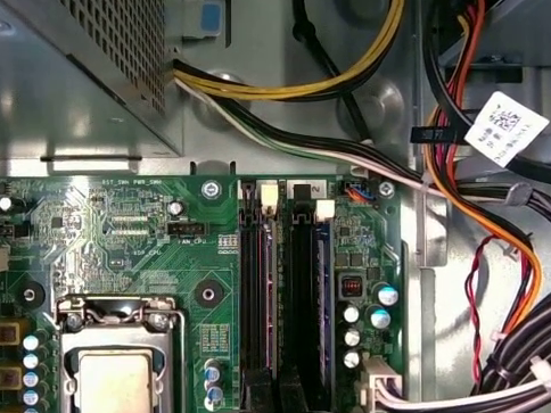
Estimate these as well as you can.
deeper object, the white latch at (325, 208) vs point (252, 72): point (252, 72)
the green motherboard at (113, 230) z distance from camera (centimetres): 18.4
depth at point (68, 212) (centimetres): 18.3
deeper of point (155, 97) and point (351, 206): point (351, 206)
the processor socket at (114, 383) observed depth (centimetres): 17.6
